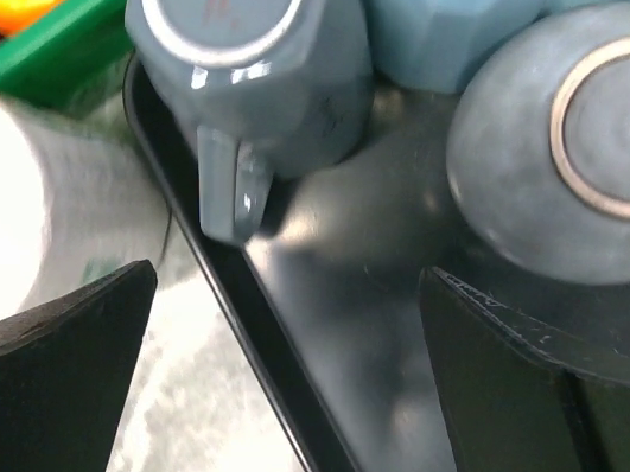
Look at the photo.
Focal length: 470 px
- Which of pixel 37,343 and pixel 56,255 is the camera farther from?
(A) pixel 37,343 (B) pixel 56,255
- B
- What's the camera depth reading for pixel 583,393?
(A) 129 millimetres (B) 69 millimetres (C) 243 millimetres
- B
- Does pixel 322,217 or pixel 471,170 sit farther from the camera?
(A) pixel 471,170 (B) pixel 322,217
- B
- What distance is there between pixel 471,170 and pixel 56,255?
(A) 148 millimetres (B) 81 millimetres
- A
